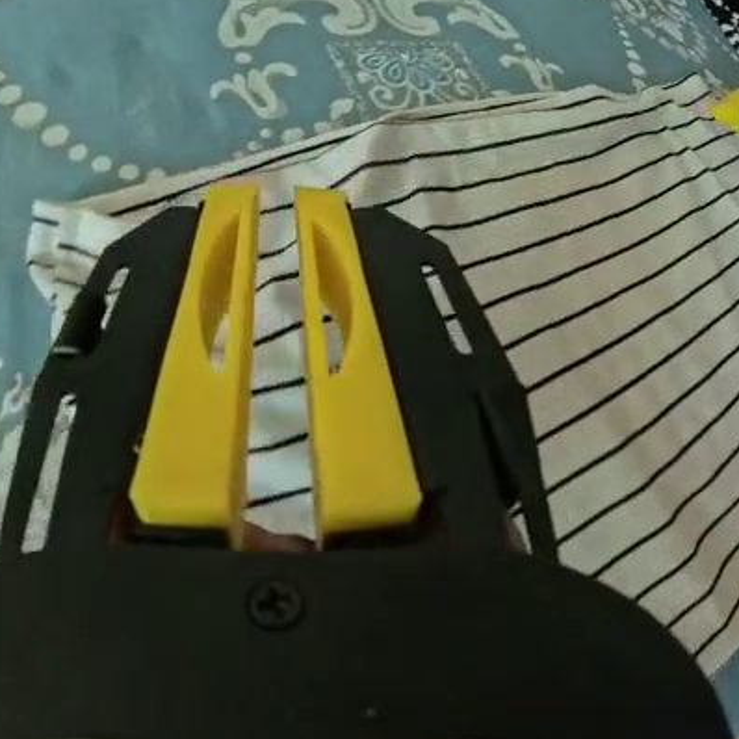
- Which of the two, the surface at (x=405, y=403) or the surface at (x=676, y=504), is further from the camera?
1. the surface at (x=676, y=504)
2. the surface at (x=405, y=403)
- 1.
- In this image, is the surface at (x=624, y=279) over 20 centimetres away from the camera?
1. No
2. Yes
- 2.
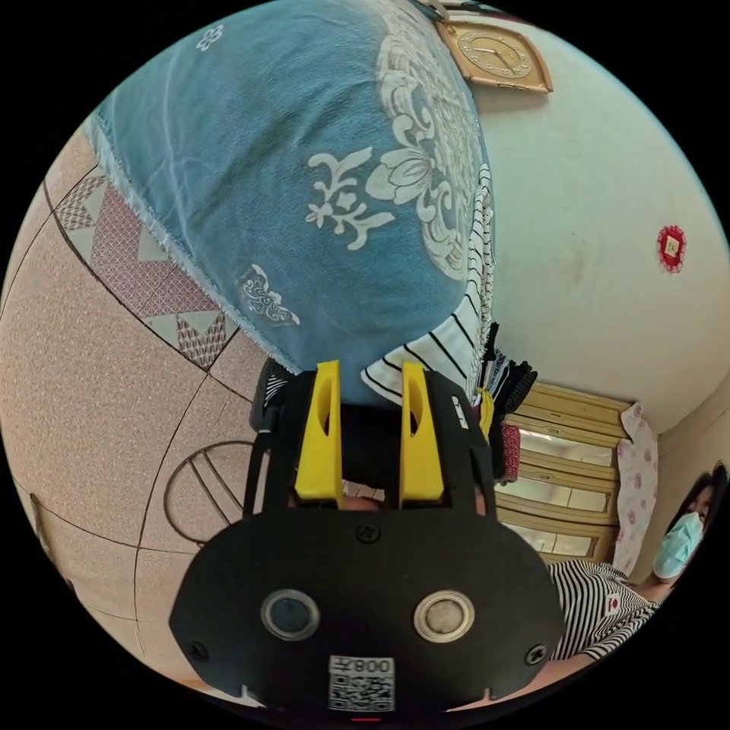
- Which of the two, the surface at (x=261, y=232) or the surface at (x=248, y=403), is further from the camera?
1. the surface at (x=248, y=403)
2. the surface at (x=261, y=232)
- 1.
- In this image, is the surface at (x=323, y=326) over 20 centimetres away from the camera?
1. No
2. Yes
- 2.
